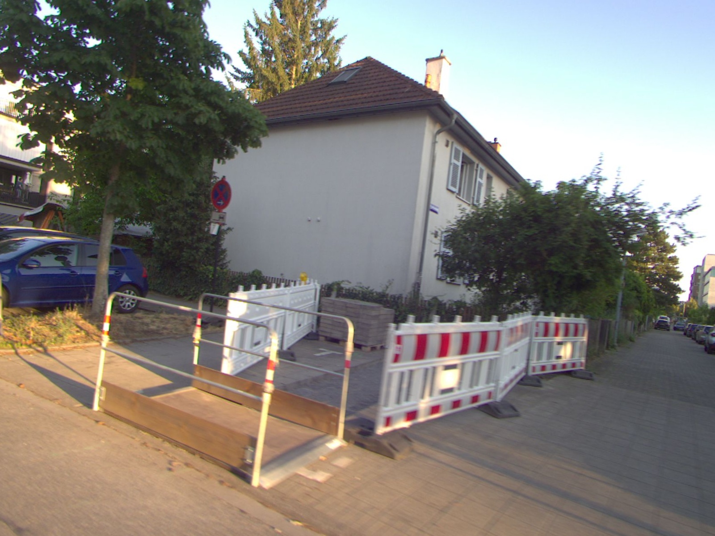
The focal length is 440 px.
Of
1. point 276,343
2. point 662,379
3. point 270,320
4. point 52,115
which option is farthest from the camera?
point 662,379

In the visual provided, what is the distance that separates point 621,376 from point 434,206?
6.21 m

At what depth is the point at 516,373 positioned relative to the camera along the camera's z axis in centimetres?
633

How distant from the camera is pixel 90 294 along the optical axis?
920cm

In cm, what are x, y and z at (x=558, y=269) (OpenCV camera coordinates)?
(372, 2, 793)

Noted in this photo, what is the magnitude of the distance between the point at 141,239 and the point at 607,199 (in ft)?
70.7

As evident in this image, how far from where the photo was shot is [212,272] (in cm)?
1334

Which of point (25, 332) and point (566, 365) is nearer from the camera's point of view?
point (25, 332)

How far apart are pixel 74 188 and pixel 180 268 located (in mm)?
5418

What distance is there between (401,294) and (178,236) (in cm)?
720

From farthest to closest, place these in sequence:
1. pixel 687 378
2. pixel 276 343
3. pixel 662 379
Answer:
pixel 687 378 > pixel 662 379 > pixel 276 343

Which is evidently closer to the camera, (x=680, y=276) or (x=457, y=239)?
(x=457, y=239)

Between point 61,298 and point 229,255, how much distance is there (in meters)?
7.33

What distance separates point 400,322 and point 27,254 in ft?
23.8

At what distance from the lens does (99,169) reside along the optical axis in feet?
26.4

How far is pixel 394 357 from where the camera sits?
8450 mm

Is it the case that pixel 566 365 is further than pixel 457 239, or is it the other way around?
pixel 457 239

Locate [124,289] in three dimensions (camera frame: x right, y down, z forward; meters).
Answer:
(-5.06, 0.46, 9.89)

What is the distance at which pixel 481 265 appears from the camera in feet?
28.5

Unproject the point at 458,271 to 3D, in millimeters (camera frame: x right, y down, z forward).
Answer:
(2189, 82, 9378)

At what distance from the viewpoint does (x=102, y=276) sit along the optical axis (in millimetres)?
7850

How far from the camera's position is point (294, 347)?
7783 mm

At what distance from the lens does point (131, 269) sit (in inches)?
395
